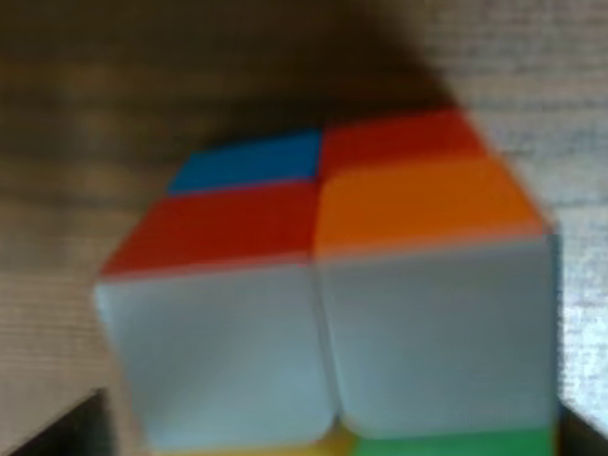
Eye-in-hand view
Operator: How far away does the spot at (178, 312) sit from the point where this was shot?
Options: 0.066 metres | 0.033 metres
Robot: 0.066 metres
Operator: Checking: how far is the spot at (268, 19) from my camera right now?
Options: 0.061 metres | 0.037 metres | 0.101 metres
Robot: 0.101 metres
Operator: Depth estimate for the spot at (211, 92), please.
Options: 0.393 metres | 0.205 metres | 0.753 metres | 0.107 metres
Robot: 0.107 metres
